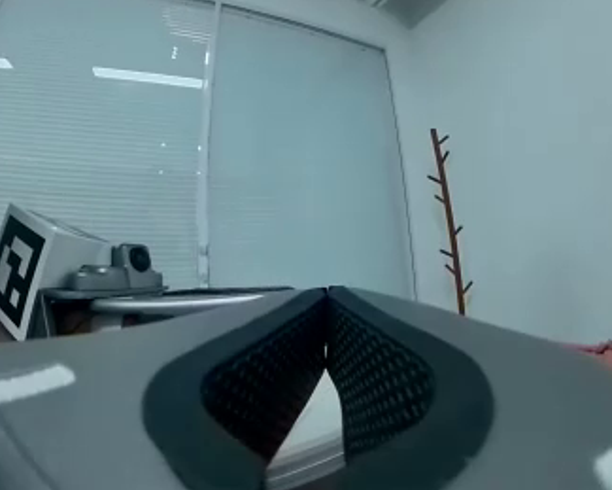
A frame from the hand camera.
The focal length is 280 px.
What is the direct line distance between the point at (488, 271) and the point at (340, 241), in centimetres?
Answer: Best guess: 84.8 centimetres.
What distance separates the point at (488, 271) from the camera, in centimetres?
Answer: 145.5 centimetres or so.
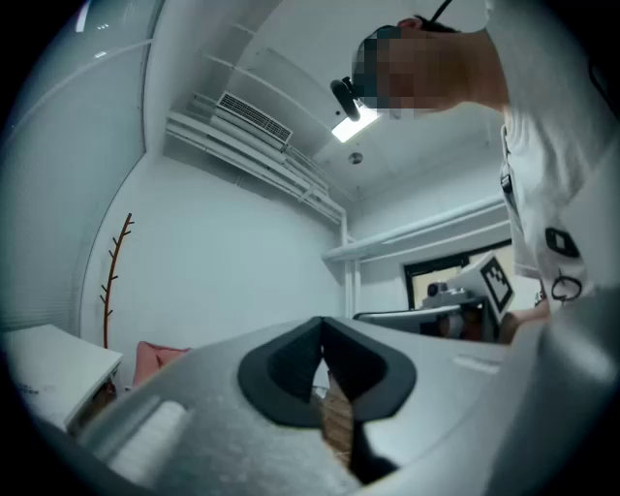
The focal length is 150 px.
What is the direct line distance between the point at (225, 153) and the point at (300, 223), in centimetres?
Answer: Best guess: 154.5 centimetres.
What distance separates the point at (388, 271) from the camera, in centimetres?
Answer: 225.6 centimetres or so.
